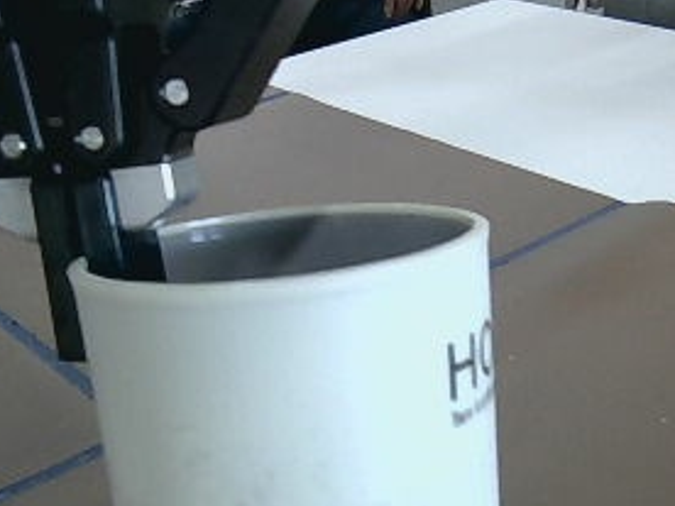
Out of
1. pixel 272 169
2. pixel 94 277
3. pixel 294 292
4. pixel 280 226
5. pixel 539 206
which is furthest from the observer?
pixel 272 169

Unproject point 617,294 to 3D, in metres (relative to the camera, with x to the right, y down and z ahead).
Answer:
(0.173, 0.026, 0.697)

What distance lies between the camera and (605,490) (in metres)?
0.523

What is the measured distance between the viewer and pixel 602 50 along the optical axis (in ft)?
5.011

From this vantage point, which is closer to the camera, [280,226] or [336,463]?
[336,463]

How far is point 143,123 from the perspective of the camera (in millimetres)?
251

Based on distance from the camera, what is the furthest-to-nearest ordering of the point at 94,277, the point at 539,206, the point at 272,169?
the point at 272,169 → the point at 539,206 → the point at 94,277

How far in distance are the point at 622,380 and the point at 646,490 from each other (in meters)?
0.097

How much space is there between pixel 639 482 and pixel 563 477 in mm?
35

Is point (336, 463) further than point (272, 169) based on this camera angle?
No

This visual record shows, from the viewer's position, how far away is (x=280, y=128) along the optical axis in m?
1.024

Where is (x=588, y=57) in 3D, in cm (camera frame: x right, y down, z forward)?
(32.8, -25.4, 149.8)

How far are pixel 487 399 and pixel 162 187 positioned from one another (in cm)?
8.6

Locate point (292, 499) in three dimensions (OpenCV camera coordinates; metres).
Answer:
(-0.009, 0.048, 0.217)

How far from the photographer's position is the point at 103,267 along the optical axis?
25.5 cm

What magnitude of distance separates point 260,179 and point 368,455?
70.7cm

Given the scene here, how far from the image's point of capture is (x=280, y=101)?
1.091 m

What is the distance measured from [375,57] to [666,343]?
3.212ft

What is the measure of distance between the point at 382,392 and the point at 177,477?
0.148ft

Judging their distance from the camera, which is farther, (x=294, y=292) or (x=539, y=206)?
(x=539, y=206)

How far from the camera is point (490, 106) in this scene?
1348 millimetres

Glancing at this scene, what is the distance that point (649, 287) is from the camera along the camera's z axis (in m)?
0.700

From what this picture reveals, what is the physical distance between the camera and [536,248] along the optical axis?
0.763m
